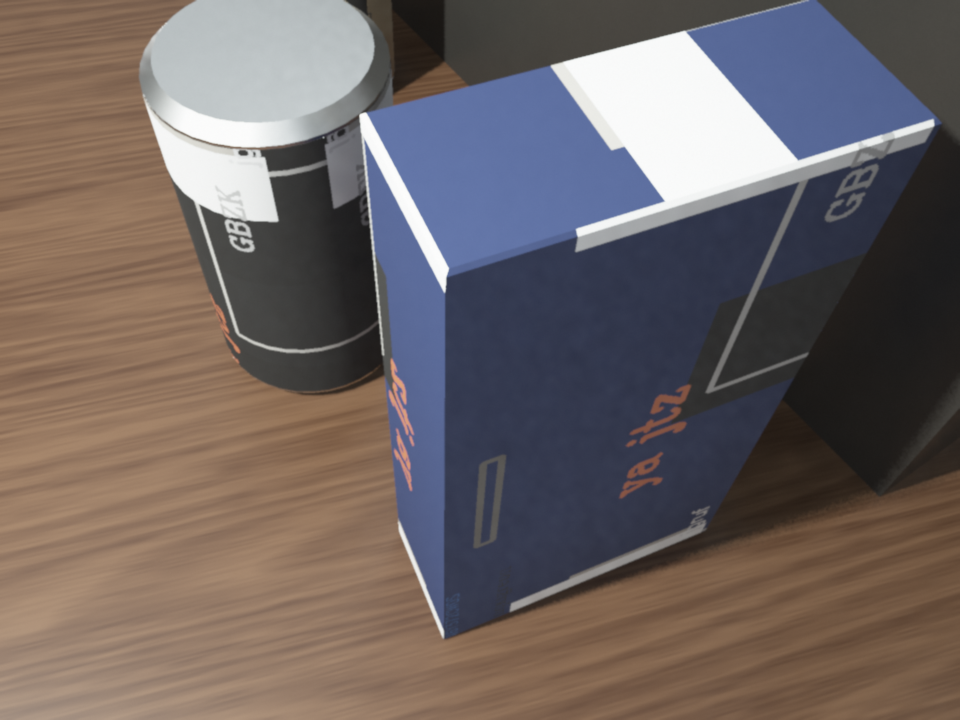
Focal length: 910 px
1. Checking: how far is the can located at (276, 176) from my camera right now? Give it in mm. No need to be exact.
234
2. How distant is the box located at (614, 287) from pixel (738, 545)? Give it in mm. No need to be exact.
170
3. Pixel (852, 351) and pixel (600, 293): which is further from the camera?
pixel (852, 351)
